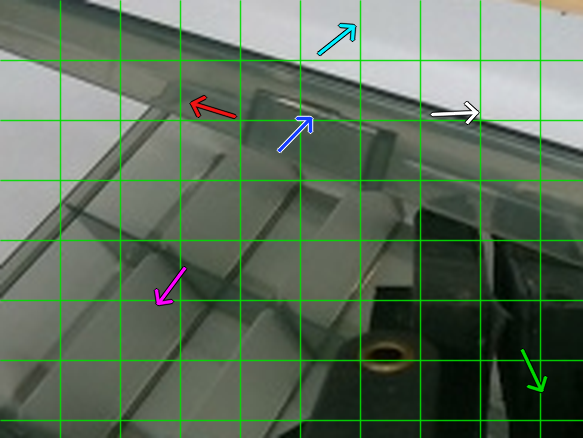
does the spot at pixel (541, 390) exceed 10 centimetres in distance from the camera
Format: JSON {"estimate": false}
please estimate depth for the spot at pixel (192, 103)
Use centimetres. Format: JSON {"estimate_cm": 9.6}
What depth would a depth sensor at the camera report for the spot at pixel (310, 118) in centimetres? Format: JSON {"estimate_cm": 8.2}
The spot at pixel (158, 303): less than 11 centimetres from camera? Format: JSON {"estimate": false}
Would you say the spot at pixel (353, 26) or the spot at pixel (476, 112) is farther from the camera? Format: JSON {"estimate": "spot at pixel (353, 26)"}
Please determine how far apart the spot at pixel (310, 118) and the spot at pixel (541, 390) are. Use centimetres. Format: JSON {"estimate_cm": 4.2}
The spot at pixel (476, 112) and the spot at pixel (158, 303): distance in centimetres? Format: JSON {"estimate_cm": 14.7}
